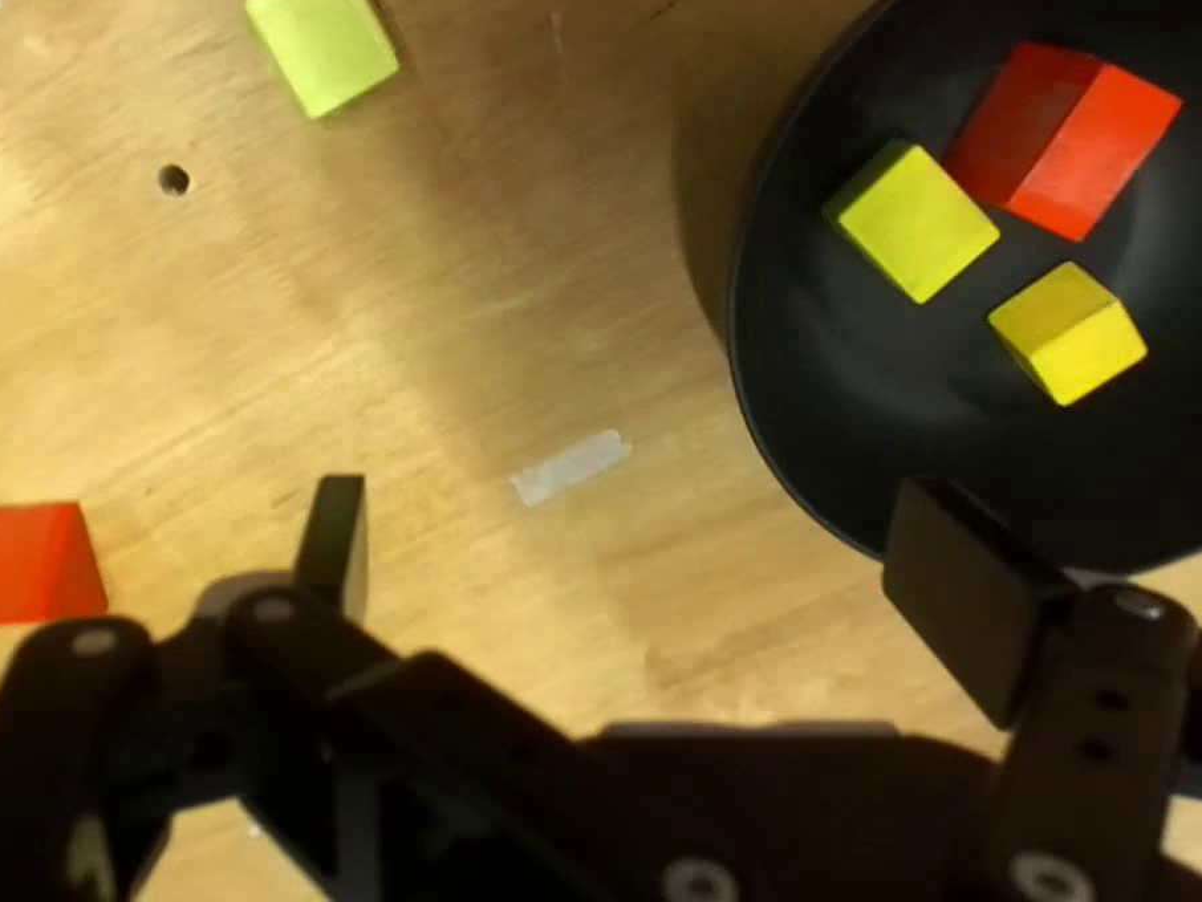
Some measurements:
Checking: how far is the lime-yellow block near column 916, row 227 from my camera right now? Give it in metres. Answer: About 0.27 metres from the camera.
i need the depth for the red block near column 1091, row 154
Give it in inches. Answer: Close to 10 inches.
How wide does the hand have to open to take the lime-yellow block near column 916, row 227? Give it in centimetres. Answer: Around 4 centimetres across.
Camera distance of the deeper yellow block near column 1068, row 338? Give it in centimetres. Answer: About 28 centimetres.
